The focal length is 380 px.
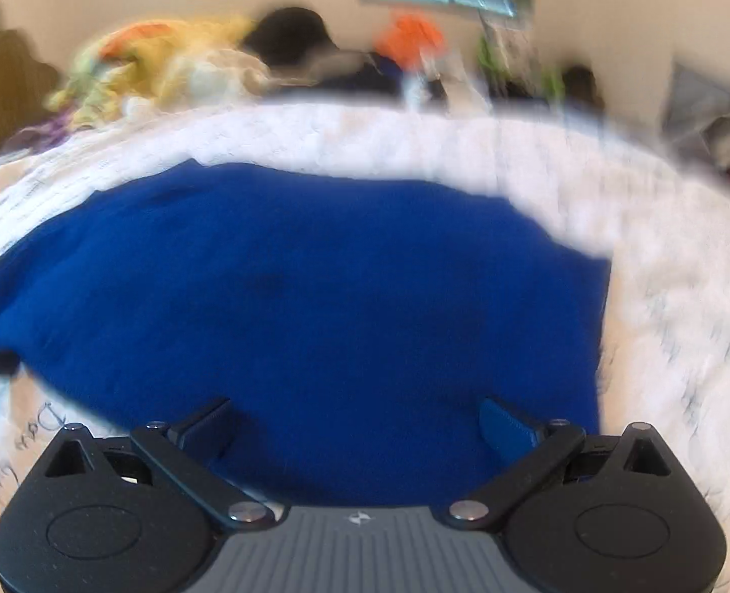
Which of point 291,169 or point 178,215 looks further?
point 291,169

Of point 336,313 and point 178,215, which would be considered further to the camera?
point 178,215

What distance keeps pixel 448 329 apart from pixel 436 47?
1469 mm

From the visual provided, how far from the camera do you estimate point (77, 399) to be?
0.13 meters

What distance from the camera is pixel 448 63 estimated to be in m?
0.69

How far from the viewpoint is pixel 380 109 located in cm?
60.0

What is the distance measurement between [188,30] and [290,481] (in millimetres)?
1140

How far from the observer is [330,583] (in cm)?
4.0

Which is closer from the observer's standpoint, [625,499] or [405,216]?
[625,499]

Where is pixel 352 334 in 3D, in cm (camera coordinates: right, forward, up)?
(-0.6, 17.9, -1.8)

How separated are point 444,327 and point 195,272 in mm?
148

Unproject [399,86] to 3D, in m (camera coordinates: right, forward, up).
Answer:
(0.076, 0.718, 0.454)

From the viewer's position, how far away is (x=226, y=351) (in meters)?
0.15

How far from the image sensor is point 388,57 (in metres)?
1.10

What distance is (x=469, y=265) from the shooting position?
22.3 centimetres

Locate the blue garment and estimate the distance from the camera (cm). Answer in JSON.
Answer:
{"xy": [313, 303], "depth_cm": 19.7}

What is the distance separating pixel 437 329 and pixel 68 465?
16.3 cm

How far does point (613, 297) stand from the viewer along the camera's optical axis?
21.7cm
